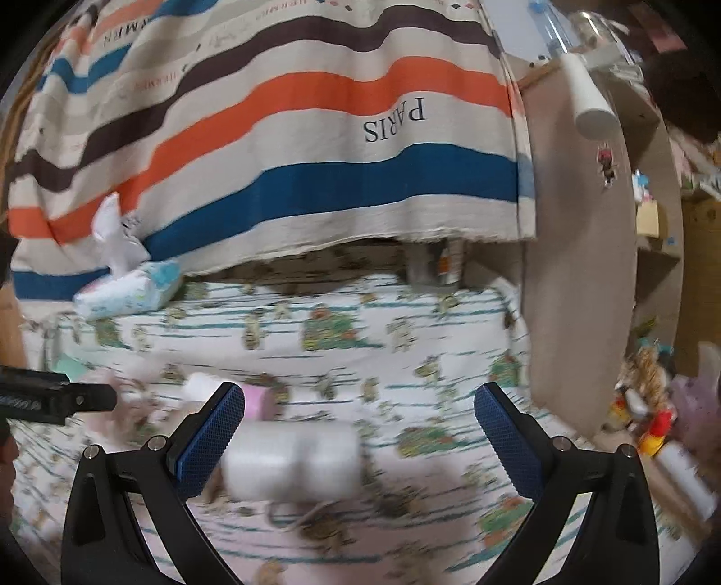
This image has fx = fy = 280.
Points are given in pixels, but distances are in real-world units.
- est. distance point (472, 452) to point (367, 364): 7in.
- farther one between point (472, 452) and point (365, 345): Point (365, 345).
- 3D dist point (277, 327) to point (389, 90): 15in.
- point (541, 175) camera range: 12in.
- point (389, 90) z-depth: 12in.
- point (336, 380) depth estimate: 15in.
